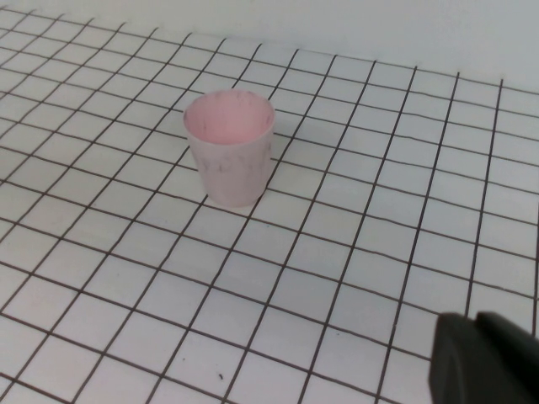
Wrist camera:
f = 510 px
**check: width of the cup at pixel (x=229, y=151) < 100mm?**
yes

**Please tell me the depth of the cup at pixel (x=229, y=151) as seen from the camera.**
Around 418mm.

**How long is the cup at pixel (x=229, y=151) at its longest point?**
Roughly 109mm at its longest.

